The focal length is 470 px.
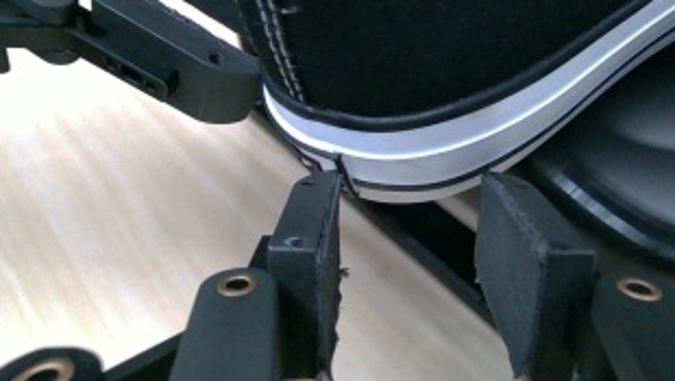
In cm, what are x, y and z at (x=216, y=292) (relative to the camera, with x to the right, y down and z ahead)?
(-1.6, 1.4, 6.6)

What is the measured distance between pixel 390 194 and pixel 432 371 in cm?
10.7

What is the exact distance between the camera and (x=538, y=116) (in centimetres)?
11.0

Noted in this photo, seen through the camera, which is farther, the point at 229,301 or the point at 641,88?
the point at 641,88

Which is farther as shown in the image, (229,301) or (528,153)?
(528,153)

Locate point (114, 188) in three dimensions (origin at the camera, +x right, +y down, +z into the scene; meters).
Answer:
(-0.129, -0.001, 0.279)

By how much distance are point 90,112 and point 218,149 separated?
0.343 ft

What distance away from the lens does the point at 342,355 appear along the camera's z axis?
0.675 ft

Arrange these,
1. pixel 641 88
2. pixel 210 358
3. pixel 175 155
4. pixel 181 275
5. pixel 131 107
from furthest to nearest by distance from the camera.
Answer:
1. pixel 131 107
2. pixel 175 155
3. pixel 181 275
4. pixel 641 88
5. pixel 210 358

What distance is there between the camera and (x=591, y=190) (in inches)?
4.73

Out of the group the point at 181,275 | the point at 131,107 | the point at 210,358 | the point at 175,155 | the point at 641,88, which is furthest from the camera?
the point at 131,107

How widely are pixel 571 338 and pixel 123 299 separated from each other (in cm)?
21.4

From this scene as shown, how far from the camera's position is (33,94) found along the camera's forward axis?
0.343 metres

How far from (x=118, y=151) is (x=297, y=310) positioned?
0.873 feet

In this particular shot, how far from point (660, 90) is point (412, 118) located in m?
0.079

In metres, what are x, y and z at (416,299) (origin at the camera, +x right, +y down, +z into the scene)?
(0.037, 0.051, 0.220)

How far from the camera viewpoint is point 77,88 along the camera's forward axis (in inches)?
13.59

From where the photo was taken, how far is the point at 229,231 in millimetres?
253

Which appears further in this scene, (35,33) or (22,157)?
(22,157)

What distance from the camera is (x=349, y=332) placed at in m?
0.213

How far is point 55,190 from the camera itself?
11.09 inches

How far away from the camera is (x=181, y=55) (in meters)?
0.105

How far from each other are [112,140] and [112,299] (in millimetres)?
117
